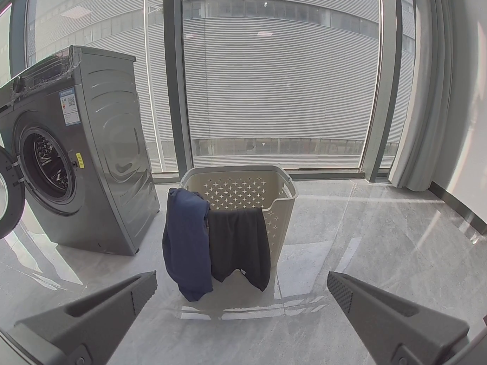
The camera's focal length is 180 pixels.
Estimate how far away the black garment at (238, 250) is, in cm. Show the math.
Actual span ≈ 18.3 cm
Edge pixels: (210, 252), (269, 248)
Span in the image = sqrt((269 - 210)^2 + (252 - 248)^2) = 59 px
Distance = focal length * actual span / span in the image = 180 * 18.3 / 59 = 55.8 cm
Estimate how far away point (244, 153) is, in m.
1.364
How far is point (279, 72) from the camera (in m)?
1.085
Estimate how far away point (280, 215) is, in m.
0.551
